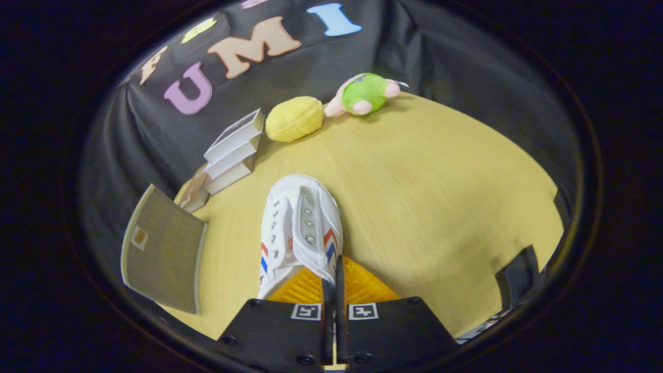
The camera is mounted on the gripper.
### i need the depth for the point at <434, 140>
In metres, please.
About 0.263 m from the camera.

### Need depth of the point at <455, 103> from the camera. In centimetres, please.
Roughly 59.4 cm from the viewpoint.

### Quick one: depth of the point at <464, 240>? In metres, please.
Roughly 0.141 m.

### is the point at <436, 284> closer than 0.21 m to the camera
Yes

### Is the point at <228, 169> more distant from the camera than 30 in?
No

